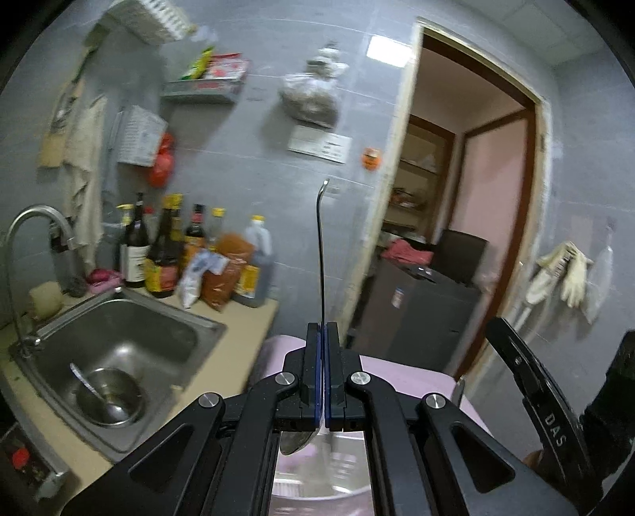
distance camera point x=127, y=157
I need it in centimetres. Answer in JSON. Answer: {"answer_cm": 45.3}
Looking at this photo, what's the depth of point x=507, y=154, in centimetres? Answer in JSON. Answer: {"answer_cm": 105.6}
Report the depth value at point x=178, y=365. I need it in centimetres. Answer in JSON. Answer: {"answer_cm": 50.3}
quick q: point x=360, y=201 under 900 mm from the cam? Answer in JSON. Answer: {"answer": true}
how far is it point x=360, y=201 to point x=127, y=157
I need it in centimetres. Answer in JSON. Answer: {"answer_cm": 69.1}
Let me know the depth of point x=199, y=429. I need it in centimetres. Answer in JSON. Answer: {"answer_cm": 5.2}
